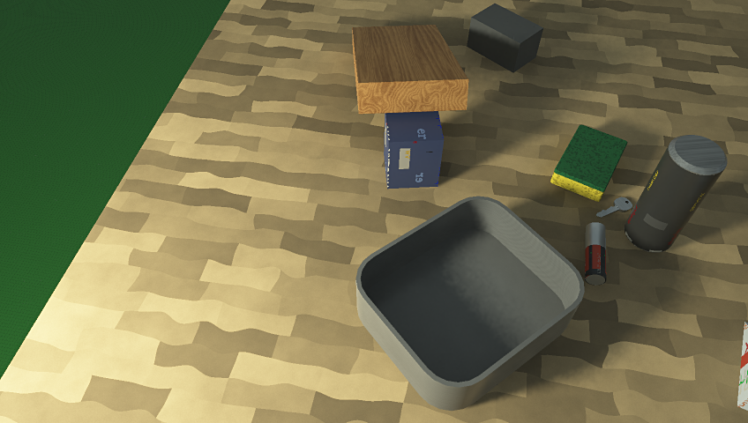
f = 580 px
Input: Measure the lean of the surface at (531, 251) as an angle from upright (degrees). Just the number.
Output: 0
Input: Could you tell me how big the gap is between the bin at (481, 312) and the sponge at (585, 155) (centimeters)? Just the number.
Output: 11.0
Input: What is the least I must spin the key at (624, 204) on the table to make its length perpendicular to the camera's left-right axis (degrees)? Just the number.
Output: 63
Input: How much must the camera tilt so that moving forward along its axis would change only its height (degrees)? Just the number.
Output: 39
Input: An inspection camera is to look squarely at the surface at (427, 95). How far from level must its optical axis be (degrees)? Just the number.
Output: 20
